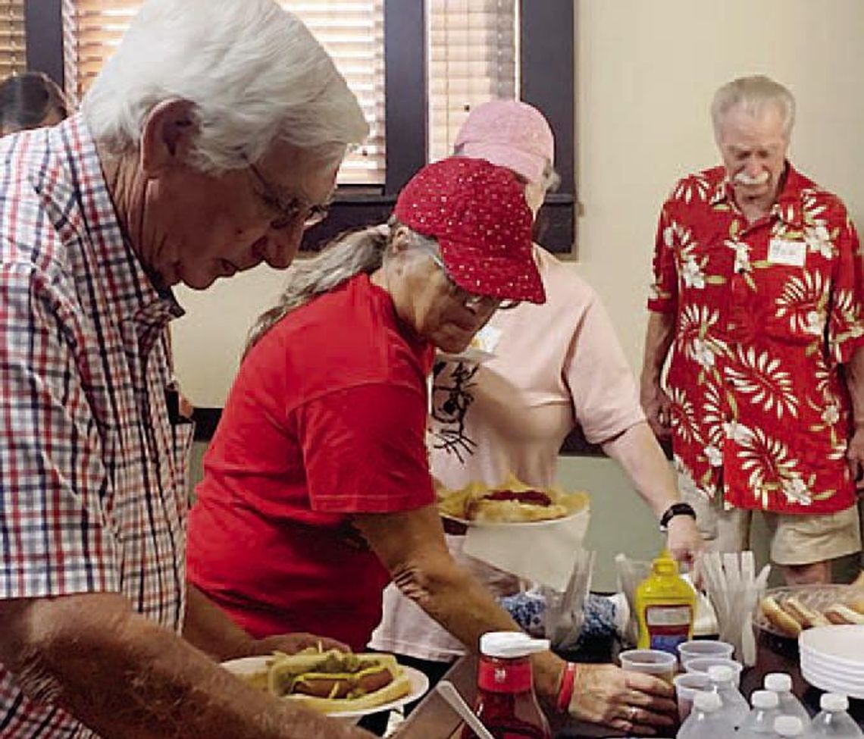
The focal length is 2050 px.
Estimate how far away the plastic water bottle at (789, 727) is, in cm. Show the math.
Edge pixels: (773, 728), (804, 728)
Physical size ≈ 3.5 cm
Size in the image = 804 − 773 = 31 px
Depth = focal length × physical size ÷ size in the image = 2050 × 3.5 ÷ 31 = 231.5 cm
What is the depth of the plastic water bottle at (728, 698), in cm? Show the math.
Edge pixels: (714, 665), (740, 725)
Physical size ≈ 8.2 cm
Size in the image = √((740 − 714)² + (725 − 665)²) = 65 px
Depth = focal length × physical size ÷ size in the image = 2050 × 8.2 ÷ 65 = 258.6 cm
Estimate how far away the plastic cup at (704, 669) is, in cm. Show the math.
Edge pixels: (684, 664), (741, 679)
Physical size ≈ 7.7 cm
Size in the image = √((741 − 684)² + (679 − 664)²) = 59 px
Depth = focal length × physical size ÷ size in the image = 2050 × 7.7 ÷ 59 = 267.5 cm
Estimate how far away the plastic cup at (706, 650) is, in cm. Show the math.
Edge pixels: (678, 654), (733, 647)
Physical size ≈ 7.4 cm
Size in the image = √((733 − 678)² + (654 − 647)²) = 55 px
Depth = focal length × physical size ÷ size in the image = 2050 × 7.4 ÷ 55 = 275.8 cm
